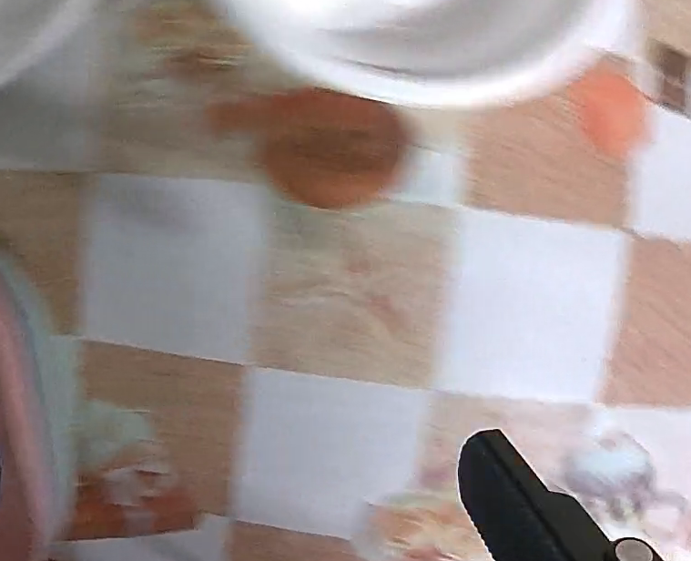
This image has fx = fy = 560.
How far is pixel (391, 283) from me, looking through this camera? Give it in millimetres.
Approximately 226 mm.
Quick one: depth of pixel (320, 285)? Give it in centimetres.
Approximately 22.7 cm.
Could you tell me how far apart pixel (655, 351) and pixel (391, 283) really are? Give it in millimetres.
Approximately 129 mm.
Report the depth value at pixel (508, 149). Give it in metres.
Approximately 0.218 m.
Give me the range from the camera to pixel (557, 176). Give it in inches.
Approximately 8.6 in.
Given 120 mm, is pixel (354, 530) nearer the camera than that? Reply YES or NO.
NO.
